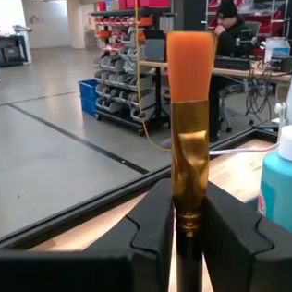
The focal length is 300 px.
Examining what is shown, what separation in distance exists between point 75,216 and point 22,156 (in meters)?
2.520

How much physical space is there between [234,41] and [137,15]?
34.33 inches

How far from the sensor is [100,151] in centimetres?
277.1

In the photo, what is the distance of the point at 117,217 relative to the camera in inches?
16.33

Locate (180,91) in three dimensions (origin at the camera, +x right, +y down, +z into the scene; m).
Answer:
(0.010, -0.015, 0.084)

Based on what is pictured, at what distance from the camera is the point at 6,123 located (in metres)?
3.592

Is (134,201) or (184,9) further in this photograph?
(184,9)

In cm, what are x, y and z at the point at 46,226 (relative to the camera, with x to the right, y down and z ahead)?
(-12.4, 10.0, 38.1)

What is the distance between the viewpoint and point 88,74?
5648mm

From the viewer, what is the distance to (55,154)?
275.7 centimetres

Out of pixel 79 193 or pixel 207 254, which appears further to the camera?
pixel 79 193

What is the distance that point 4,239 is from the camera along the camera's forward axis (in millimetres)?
355

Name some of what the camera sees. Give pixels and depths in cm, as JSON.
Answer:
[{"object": "paintbrush", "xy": [190, 113], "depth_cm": 8.6}]

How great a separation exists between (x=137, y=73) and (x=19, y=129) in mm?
1575

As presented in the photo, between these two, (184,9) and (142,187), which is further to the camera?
(184,9)

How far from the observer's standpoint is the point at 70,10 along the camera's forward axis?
5.932m

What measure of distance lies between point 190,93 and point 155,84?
10.004 ft

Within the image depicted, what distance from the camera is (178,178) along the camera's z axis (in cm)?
9.2
